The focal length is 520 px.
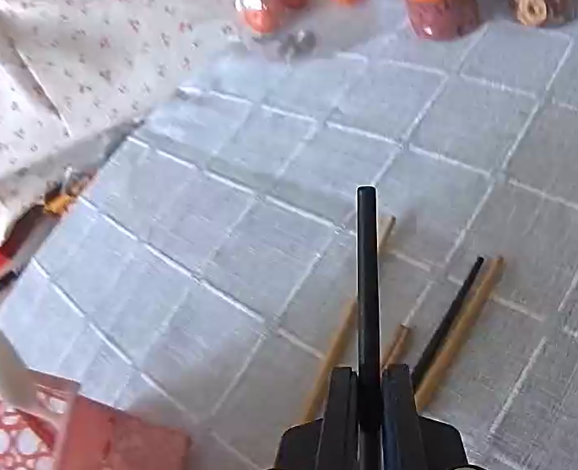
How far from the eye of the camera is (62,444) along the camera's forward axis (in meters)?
0.20

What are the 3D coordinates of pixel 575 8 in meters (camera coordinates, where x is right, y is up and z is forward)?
(0.214, 0.180, 0.331)

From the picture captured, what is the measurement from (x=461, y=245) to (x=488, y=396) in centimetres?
8.8

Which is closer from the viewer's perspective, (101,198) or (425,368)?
(425,368)

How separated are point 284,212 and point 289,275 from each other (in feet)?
0.16

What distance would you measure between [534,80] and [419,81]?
3.28 inches

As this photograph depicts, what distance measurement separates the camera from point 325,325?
0.29 m

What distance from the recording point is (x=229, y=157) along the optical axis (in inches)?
15.65

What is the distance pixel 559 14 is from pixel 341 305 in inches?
10.68

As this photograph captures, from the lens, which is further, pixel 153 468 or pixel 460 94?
pixel 460 94

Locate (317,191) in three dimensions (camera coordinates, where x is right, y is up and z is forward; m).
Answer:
(0.019, 0.028, 0.343)

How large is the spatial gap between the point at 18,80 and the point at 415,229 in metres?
0.57

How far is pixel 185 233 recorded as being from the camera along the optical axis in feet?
1.22

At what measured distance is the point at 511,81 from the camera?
32.5cm

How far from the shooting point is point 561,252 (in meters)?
0.25

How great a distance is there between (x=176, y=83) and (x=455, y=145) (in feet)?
1.46

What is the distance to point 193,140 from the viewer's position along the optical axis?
42.8 centimetres

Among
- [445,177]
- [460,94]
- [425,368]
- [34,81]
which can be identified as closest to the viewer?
[425,368]

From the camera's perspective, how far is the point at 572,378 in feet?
0.72

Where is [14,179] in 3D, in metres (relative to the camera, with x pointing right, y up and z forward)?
(-0.419, 0.085, 0.709)

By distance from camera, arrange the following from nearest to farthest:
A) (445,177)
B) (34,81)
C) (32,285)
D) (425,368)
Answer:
(425,368) → (445,177) → (32,285) → (34,81)

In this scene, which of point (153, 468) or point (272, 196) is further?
point (272, 196)

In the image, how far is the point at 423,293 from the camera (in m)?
0.28
